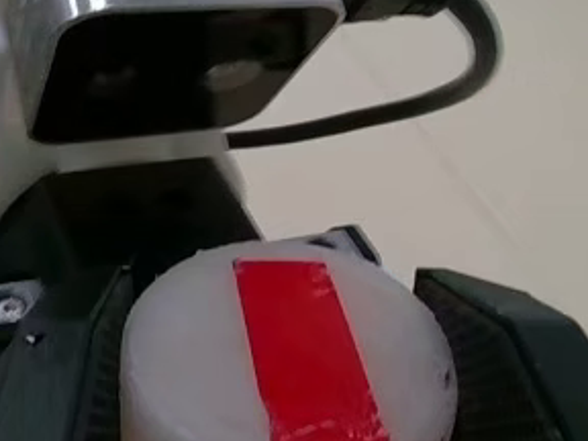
Q1. distance camera the pale cap at (288, 399)
A1. 8.6cm

Q2. How far away from the viewer does the spot at (248, 1) sit?
A2. 10.0cm

Q3. Distance from camera to the spot at (178, 278): does it exceed 4cm?
A3. yes

Q4. Please compute the straight-line distance between the spot at (178, 278) and the pale cap at (288, 399).
A4. 1.8cm

